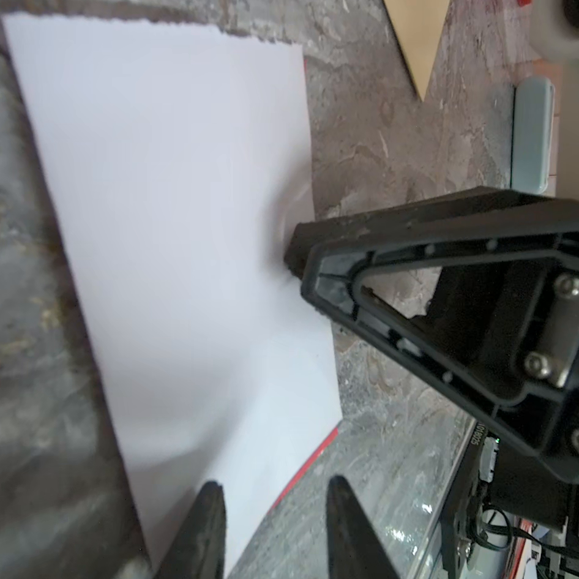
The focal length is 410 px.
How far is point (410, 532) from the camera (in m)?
0.245
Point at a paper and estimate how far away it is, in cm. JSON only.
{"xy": [168, 113], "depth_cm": 8.9}
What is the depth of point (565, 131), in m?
0.134
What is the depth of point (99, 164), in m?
0.078
